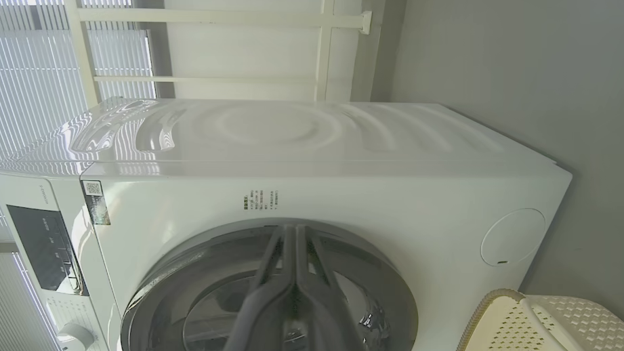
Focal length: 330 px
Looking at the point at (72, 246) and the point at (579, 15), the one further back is the point at (579, 15).
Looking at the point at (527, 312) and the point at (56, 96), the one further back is the point at (56, 96).
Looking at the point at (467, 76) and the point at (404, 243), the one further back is the point at (467, 76).
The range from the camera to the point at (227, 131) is 54.4cm.
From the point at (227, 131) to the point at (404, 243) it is 32.7cm.
